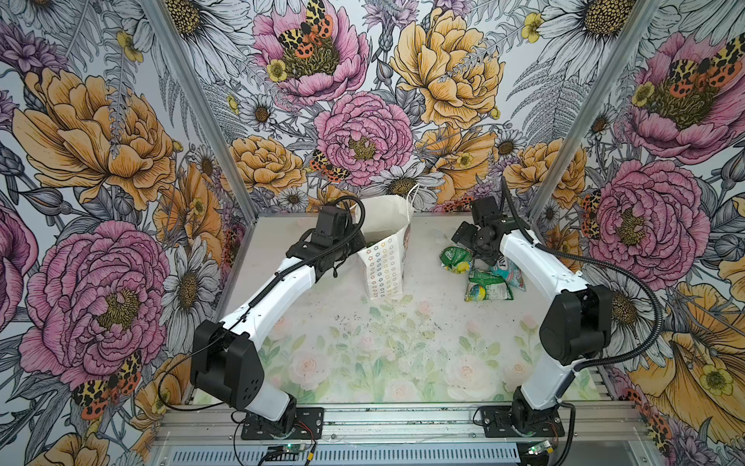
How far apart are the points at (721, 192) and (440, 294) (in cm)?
69.2
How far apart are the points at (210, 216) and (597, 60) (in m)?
1.264
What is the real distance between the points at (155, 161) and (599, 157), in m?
1.247
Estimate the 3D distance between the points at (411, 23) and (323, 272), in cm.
68.2
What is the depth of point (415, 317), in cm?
94.5
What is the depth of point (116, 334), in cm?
63.1
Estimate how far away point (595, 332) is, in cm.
50.4
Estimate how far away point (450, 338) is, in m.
0.906
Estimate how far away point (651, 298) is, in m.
0.454
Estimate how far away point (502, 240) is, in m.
0.637
